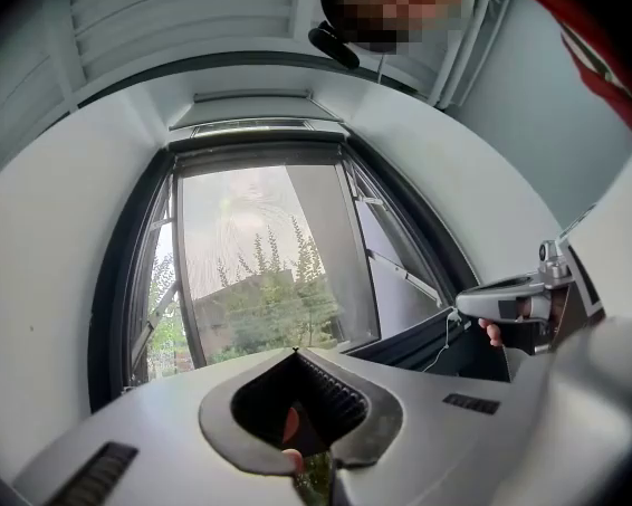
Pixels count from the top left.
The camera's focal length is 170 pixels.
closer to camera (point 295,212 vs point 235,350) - point 235,350
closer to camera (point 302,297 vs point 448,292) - point 448,292
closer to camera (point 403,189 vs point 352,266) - point 403,189
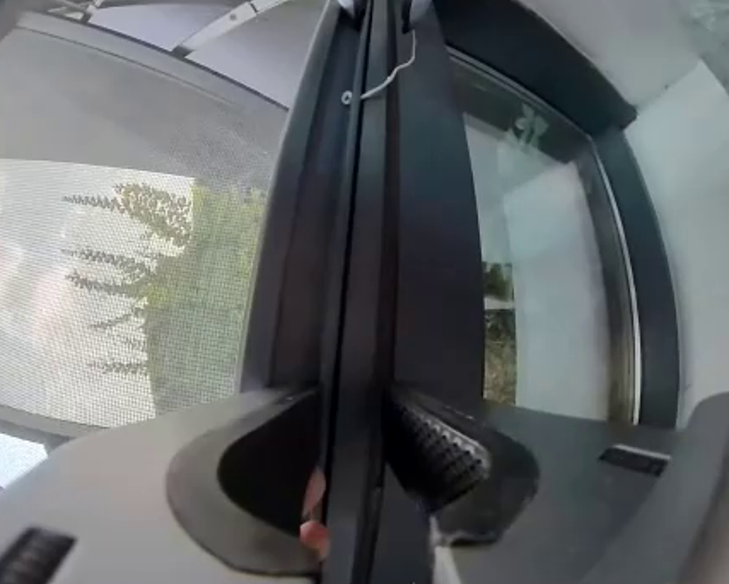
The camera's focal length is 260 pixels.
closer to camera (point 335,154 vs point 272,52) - point 335,154
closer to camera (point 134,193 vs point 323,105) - point 323,105
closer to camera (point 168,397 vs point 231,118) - point 168,397
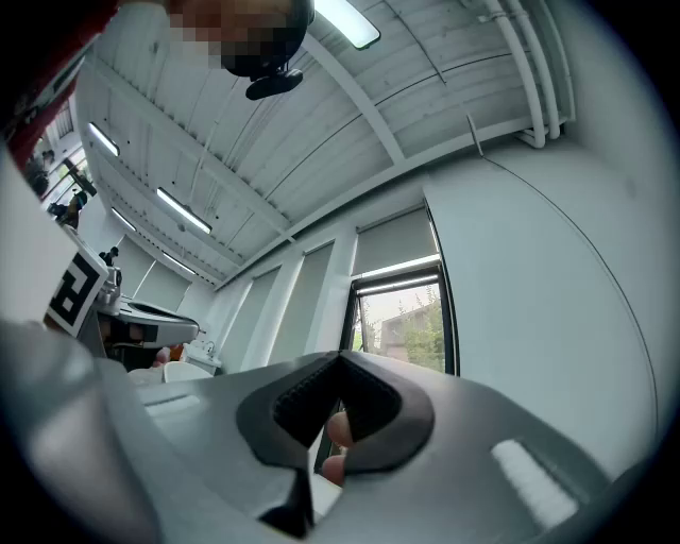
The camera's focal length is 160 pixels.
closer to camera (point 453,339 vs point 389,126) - point 453,339
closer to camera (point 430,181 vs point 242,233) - point 430,181
